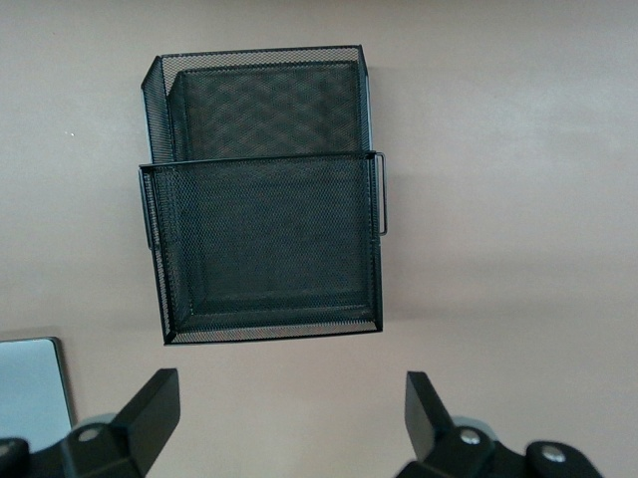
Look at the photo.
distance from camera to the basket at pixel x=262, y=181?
Roughly 0.545 meters from the viewpoint.
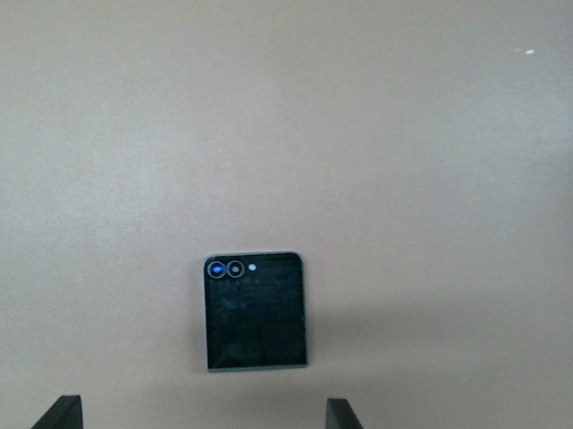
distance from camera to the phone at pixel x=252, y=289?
Roughly 0.296 meters from the viewpoint.
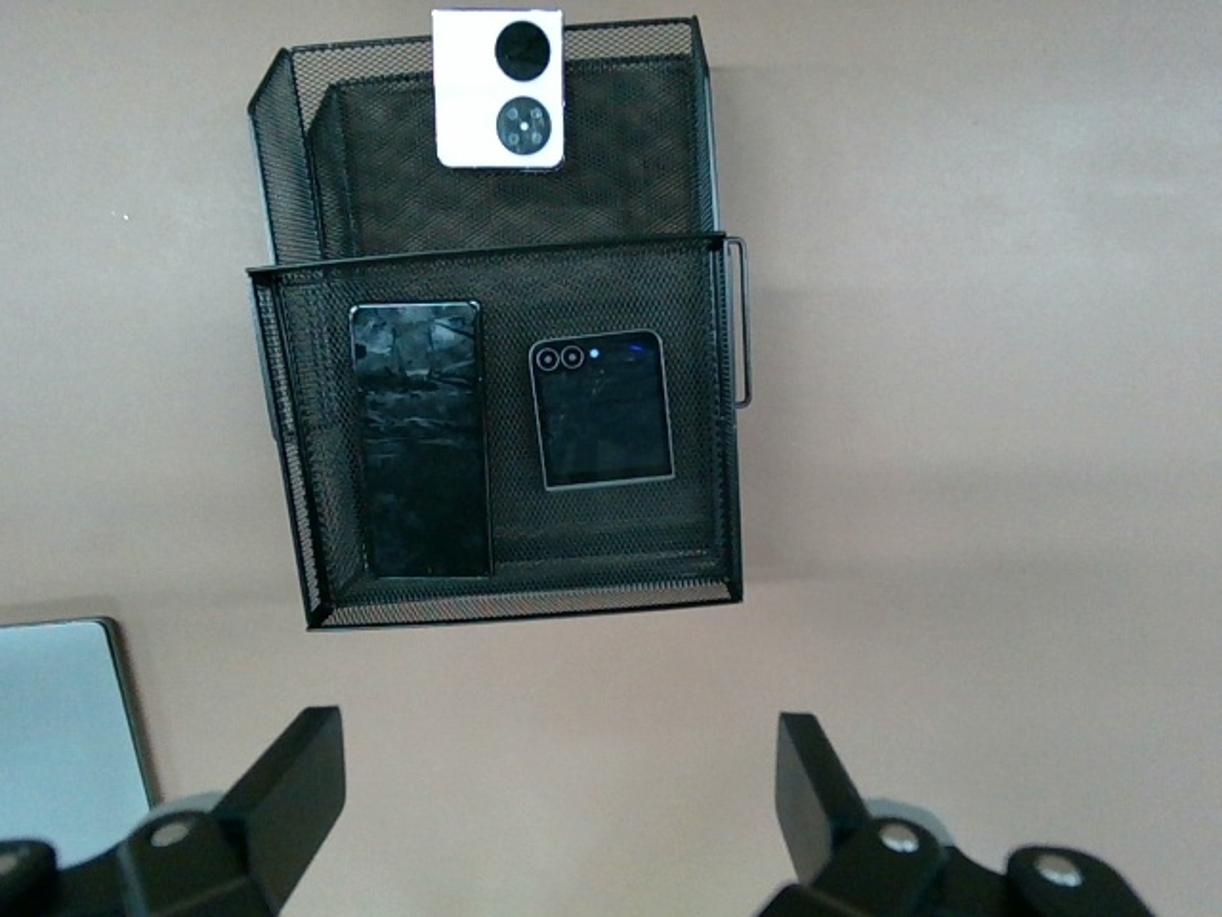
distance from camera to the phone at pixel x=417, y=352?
Roughly 0.402 meters from the viewpoint.
